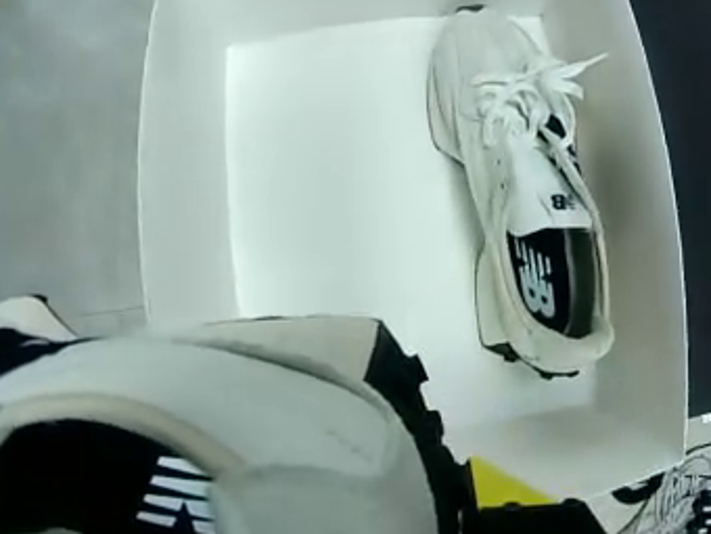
Between the spot at (693, 290) and the spot at (339, 493), the one that comes first in depth is the spot at (339, 493).
Between the spot at (385, 532) and the spot at (551, 172), the one closer to the camera is the spot at (385, 532).
Along the camera's viewing axis, the spot at (392, 116) is 35.7 centimeters out.
In the real scene, the spot at (339, 493) and the spot at (551, 172) are separated by 24.3 centimeters, point to point.
The spot at (580, 55) lies at roughly 28.4 centimeters from the camera.
